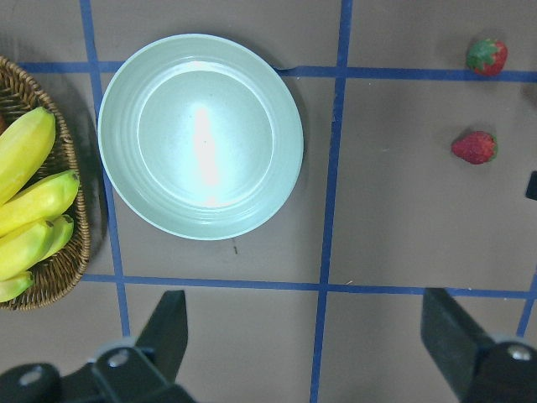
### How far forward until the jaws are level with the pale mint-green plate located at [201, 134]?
about 0.245 metres

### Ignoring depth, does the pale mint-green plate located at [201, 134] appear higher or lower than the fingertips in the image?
higher

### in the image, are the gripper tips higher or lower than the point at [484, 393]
higher

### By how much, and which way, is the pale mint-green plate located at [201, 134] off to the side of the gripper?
left 0.090 metres

